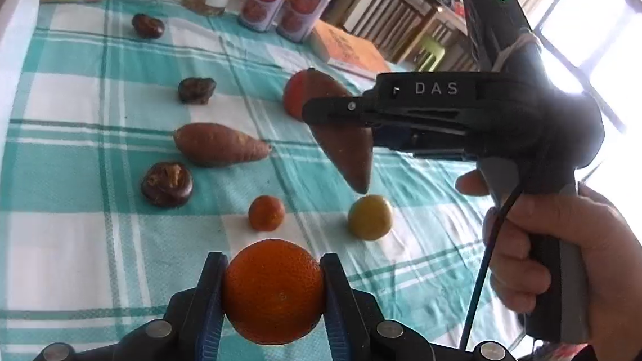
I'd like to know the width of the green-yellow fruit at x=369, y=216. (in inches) roughly 1.9 inches
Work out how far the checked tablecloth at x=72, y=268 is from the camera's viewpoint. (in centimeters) Depth: 20.5 centimeters.
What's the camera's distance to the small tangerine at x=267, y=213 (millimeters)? Close to 295 millimeters.
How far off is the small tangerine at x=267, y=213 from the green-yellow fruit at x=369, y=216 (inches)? The distance is about 4.4 inches.
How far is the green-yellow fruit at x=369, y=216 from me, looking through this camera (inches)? The depth is 13.3 inches.
